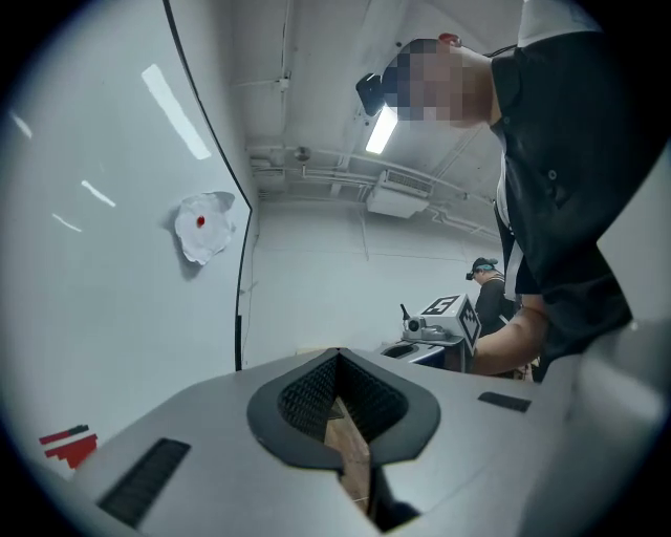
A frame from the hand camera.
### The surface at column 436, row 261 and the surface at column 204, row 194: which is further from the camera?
surface at column 436, row 261

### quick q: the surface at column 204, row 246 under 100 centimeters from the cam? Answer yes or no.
Yes.

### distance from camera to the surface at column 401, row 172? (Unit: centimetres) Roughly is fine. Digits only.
206

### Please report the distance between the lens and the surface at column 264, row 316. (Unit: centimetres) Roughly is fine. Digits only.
194

